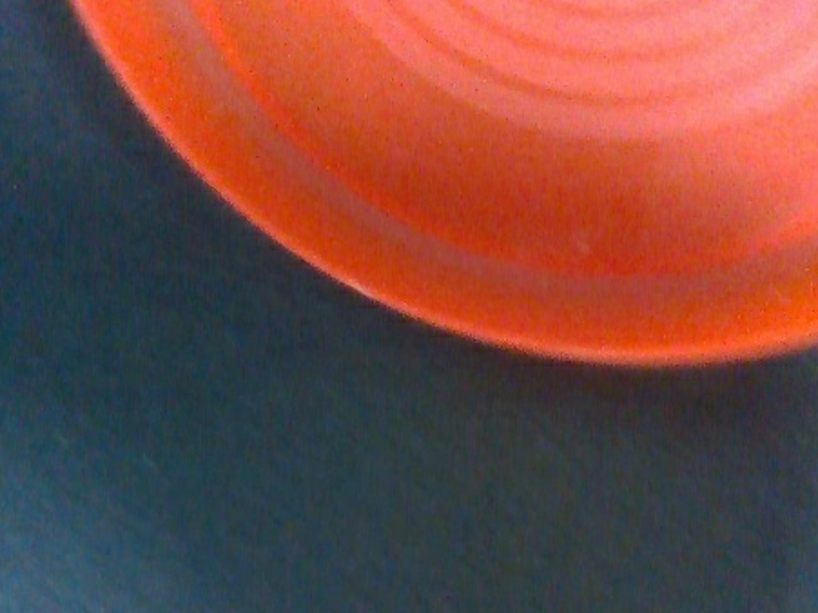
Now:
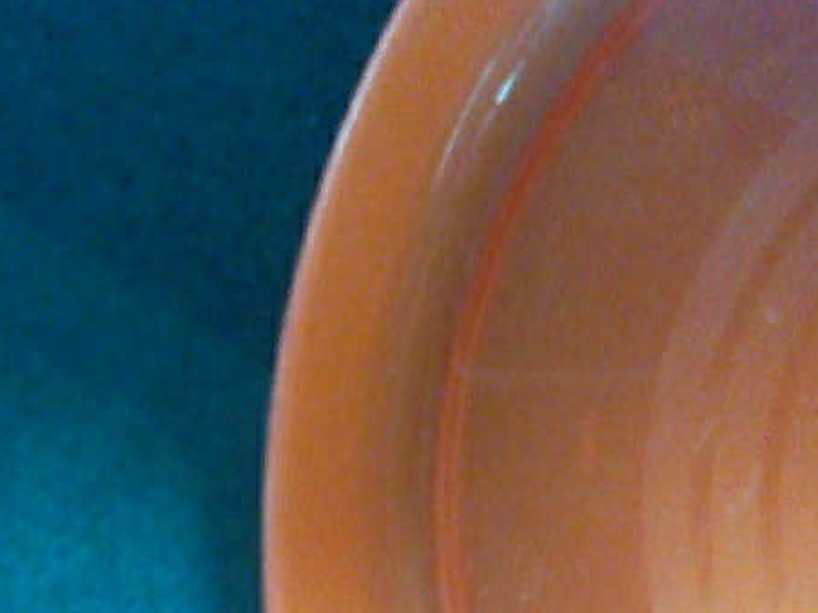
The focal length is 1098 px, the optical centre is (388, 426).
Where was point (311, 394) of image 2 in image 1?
out of view
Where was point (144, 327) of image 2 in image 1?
out of view
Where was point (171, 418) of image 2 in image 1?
out of view
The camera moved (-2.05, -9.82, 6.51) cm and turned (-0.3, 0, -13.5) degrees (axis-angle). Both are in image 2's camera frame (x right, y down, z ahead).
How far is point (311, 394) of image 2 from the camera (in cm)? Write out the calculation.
Same point in image 1: out of view, so can't triangulate
Estimated depth ~ 10.1 cm
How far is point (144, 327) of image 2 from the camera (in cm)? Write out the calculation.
Same point in image 1: out of view, so can't triangulate
Estimated depth ~ 12.0 cm
